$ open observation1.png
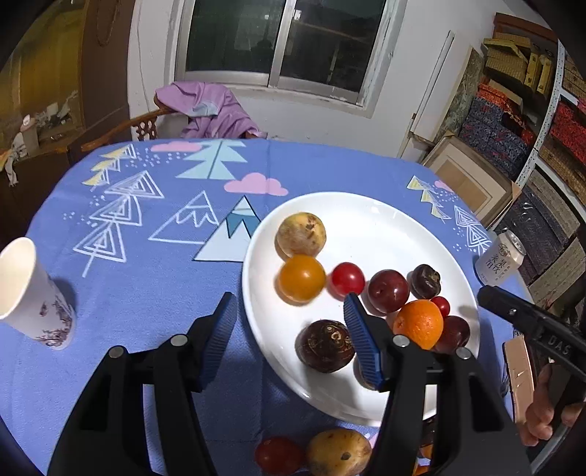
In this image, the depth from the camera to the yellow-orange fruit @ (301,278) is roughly 0.170 m.
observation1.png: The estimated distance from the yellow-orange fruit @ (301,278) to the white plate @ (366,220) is 0.144 m.
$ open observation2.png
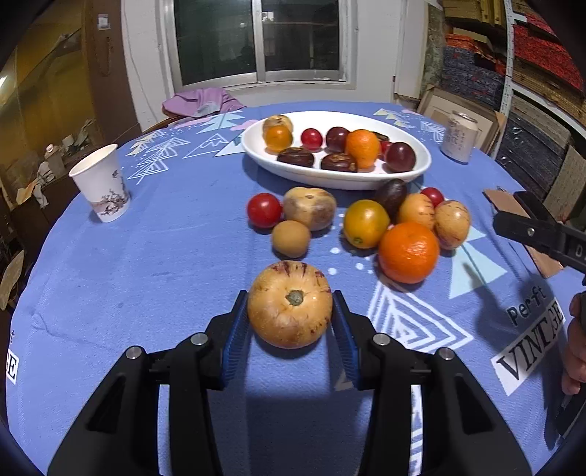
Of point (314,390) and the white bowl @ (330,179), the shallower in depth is point (314,390).
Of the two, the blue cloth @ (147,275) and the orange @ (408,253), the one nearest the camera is the orange.
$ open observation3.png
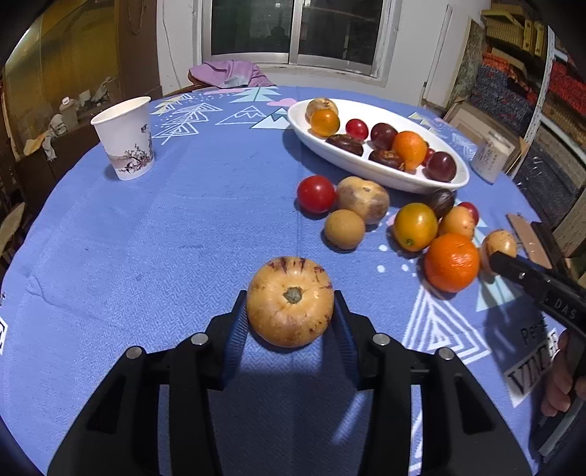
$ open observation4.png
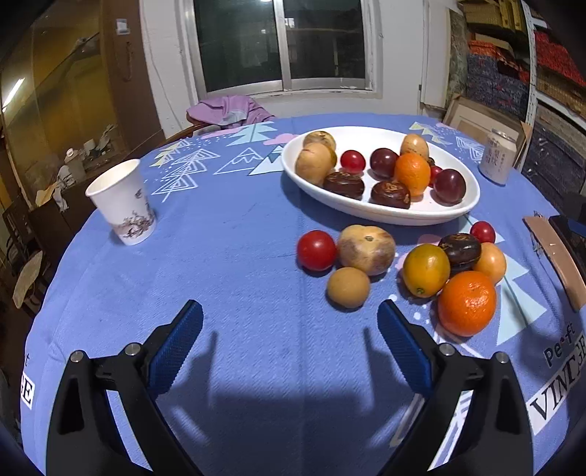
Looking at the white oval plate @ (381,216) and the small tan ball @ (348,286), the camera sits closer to the small tan ball.
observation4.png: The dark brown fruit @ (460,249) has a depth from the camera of 0.140 m.
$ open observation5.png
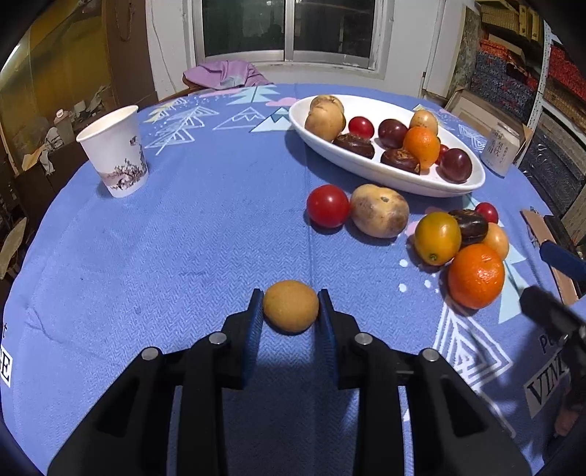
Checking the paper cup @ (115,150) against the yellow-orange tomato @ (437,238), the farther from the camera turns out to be the paper cup.
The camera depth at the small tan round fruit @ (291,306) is 0.106 m.
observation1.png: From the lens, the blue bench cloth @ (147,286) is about 0.174 m away.
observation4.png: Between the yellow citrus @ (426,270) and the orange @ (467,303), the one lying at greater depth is the yellow citrus.
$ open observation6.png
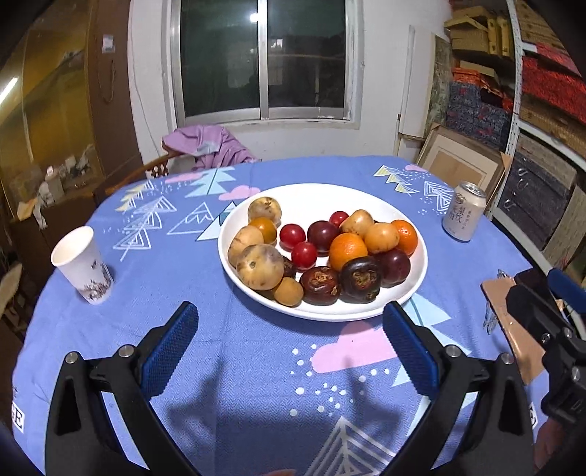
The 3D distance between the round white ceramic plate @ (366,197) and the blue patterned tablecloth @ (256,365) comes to 0.290 m.
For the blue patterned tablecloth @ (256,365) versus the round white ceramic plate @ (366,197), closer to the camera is the blue patterned tablecloth.
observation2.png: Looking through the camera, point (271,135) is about 0.268 m away.
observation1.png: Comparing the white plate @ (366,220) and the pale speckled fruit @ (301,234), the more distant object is the white plate.
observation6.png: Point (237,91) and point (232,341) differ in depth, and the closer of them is point (232,341).
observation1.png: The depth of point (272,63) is 0.944 m.
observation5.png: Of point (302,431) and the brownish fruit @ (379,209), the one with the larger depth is the brownish fruit @ (379,209).
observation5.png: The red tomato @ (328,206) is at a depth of 0.147 m.
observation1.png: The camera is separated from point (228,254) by 0.219 m.
